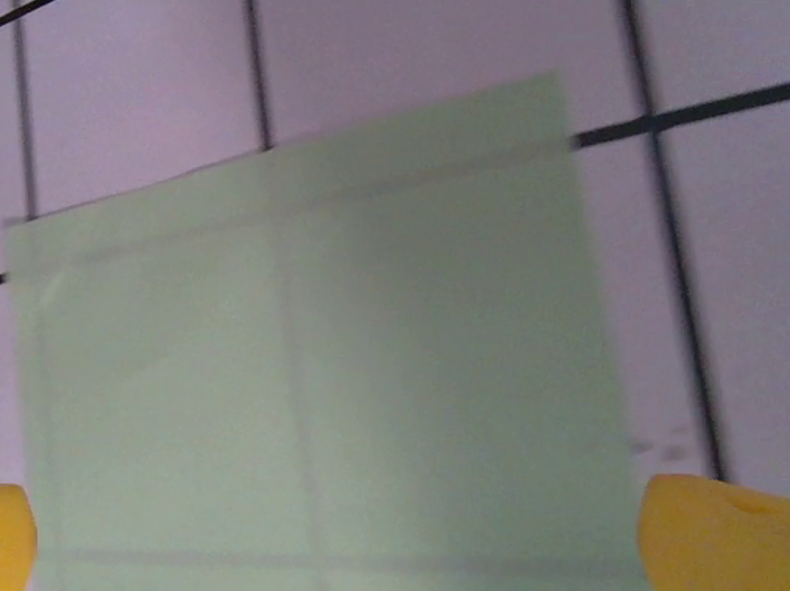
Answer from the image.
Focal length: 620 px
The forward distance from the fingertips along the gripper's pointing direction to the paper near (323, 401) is 73 millimetres.
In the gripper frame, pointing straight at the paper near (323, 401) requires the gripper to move down.
